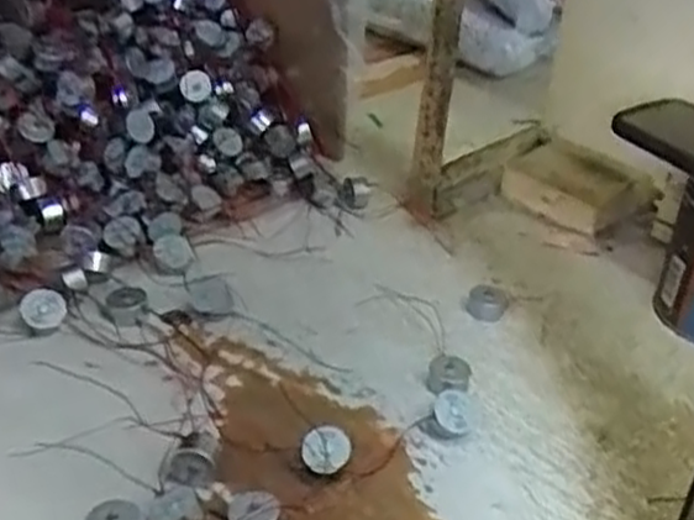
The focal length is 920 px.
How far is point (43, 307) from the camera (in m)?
0.525
